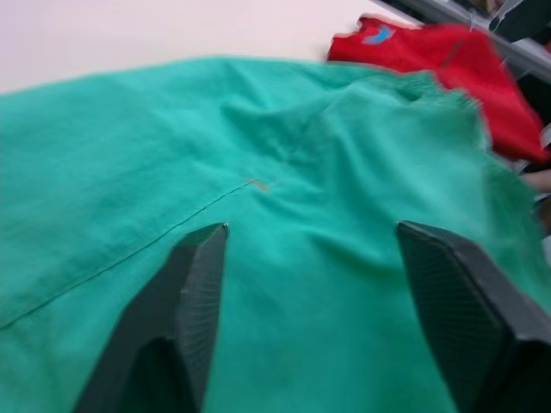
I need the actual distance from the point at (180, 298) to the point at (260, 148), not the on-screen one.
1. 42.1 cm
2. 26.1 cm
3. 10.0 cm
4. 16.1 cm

3

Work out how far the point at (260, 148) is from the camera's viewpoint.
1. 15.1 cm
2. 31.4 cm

1

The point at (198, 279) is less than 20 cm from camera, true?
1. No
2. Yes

2

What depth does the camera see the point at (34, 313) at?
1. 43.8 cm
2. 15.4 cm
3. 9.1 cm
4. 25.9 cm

3

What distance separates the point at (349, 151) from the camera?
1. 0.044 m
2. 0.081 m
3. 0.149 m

3

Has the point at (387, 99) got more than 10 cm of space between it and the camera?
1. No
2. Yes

2

